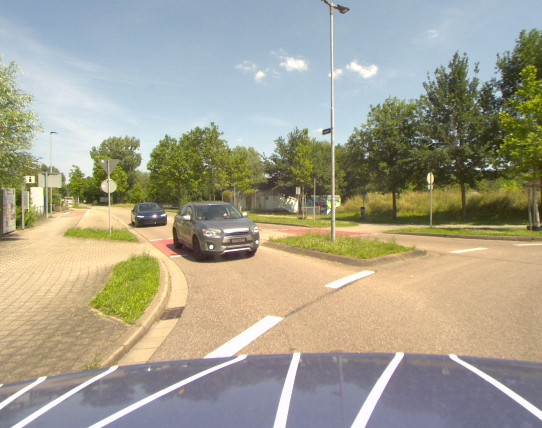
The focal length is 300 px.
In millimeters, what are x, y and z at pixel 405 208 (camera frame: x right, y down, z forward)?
(12963, -560, 27929)

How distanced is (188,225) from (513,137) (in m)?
13.5

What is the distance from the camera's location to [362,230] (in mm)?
17055

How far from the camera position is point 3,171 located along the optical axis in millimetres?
11956

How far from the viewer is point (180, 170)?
5264 centimetres

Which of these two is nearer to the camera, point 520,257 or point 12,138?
point 520,257

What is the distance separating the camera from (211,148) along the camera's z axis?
130 ft

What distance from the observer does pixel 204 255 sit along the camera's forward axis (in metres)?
8.06

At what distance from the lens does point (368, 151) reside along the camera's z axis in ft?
81.4

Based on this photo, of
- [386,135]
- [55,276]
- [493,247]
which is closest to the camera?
[55,276]

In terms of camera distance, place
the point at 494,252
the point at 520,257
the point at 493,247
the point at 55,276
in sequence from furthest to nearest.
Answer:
the point at 493,247, the point at 494,252, the point at 520,257, the point at 55,276

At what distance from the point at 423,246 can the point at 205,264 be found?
25.7ft

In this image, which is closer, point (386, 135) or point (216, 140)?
point (386, 135)

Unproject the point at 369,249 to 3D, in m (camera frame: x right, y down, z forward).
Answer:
(2.87, 1.02, 8.53)

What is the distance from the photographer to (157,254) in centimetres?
1073

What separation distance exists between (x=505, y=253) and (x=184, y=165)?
155 feet

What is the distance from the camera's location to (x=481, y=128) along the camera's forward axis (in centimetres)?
1775

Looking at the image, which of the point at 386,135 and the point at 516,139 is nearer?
the point at 516,139

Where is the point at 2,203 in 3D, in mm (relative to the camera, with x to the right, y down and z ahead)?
(-11478, -502, 14261)

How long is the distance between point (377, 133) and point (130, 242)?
20.1 meters

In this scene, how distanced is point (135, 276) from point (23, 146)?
808 cm

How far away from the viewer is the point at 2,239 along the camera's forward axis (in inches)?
545

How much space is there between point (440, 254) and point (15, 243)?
1572cm
